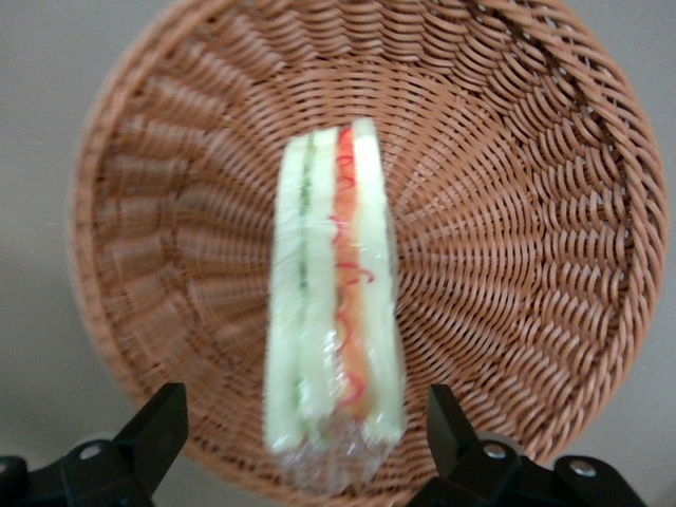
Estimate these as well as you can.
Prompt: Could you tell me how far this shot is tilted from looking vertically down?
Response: approx. 14°

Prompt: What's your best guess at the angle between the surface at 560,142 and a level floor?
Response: approx. 59°

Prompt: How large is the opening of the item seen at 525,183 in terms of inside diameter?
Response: approx. 28.0 centimeters

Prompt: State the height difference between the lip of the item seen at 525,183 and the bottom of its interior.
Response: approx. 4.3 centimeters

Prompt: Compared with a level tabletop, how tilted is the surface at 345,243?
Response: approx. 31°

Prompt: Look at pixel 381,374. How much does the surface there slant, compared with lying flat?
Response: approx. 27°

